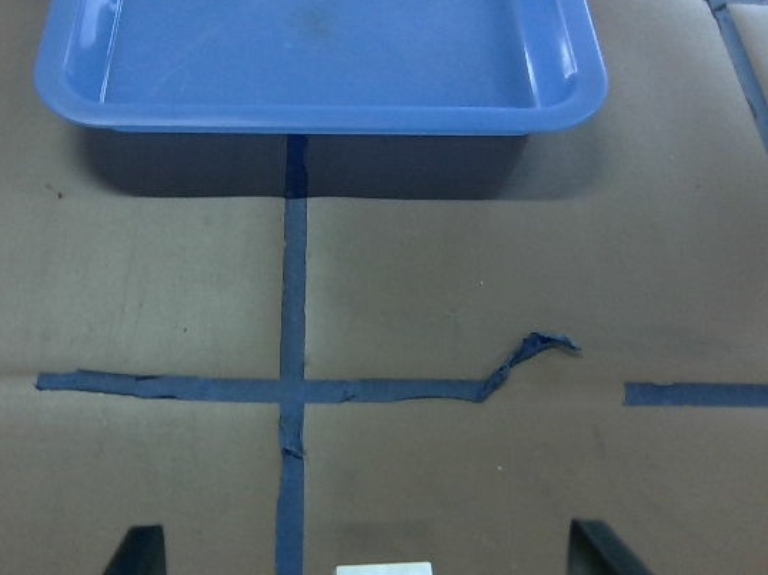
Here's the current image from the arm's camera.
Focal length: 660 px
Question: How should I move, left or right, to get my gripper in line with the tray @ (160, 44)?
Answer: I'm going with left.

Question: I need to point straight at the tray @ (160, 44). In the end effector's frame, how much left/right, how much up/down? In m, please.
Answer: It's 0.095 metres left and 0.172 metres up.

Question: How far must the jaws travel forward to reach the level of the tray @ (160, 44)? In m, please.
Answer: 0.215 metres from the fingertips.

